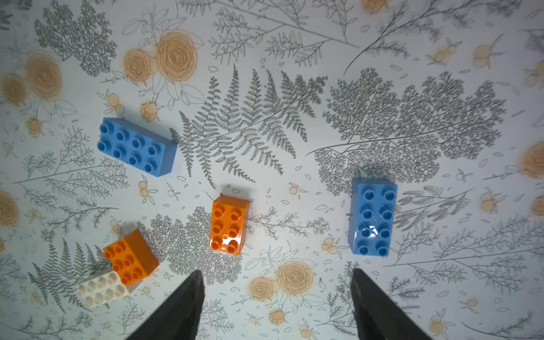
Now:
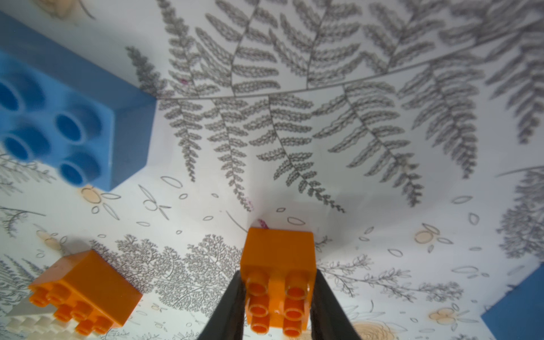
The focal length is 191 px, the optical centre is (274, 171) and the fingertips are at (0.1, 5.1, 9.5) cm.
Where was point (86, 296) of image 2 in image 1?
[132, 250]
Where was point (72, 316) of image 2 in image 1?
[120, 269]
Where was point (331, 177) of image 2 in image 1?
[245, 166]
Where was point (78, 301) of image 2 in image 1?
[127, 255]
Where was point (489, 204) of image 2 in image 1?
[309, 168]
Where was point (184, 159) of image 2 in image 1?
[186, 166]
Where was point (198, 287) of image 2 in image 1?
[192, 249]
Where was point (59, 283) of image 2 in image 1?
[120, 241]
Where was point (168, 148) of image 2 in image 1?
[180, 163]
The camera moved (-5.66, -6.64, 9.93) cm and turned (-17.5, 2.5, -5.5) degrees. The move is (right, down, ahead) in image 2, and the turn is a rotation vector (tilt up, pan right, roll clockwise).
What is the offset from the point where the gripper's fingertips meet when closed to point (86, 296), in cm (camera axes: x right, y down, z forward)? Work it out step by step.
Same point in image 1: (132, 250)
Lens distortion: small
Corrected for the turn = (132, 250) rotated by (17.5, -2.5, 5.5) degrees = (124, 176)
Parallax in y = 176 - 296 = -120 px
Pixels from centre = 176 - 171 = 5 px
Depth = (focal length × move down - pixels from centre × move ahead) / parallax = (191 × (-6.64) - 5 × 9.93) / (-120) = (-1268.24 - 49.65) / (-120) = -1317.89 / (-120) = 11.0 cm
Right of the camera ≈ -10.9 cm
Down from the camera ≈ 6.8 cm
From the fingertips = (right, down, depth) - fingertips = (-10.9, 6.8, 11.0) - (0.1, 5.1, 9.5) = (-11.0, 1.7, 1.5) cm
Between the fingers? no
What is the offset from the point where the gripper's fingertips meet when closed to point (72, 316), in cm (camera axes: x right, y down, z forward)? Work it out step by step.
Same point in image 1: (120, 269)
Lens distortion: small
Corrected for the turn = (120, 269) rotated by (17.5, -2.5, 5.5) degrees = (115, 192)
Parallax in y = 192 - 316 = -124 px
Pixels from centre = 192 - 171 = 21 px
Depth = (focal length × move down - pixels from centre × move ahead) / parallax = (191 × (-6.64) - 21 × 9.93) / (-124) = (-1268.24 - 208.53) / (-124) = -1476.77 / (-124) = 11.9 cm
Right of the camera ≈ -12.7 cm
Down from the camera ≈ 8.5 cm
From the fingertips = (right, down, depth) - fingertips = (-12.7, 8.5, 11.9) - (0.1, 5.1, 9.5) = (-12.8, 3.4, 2.4) cm
Between the fingers? no
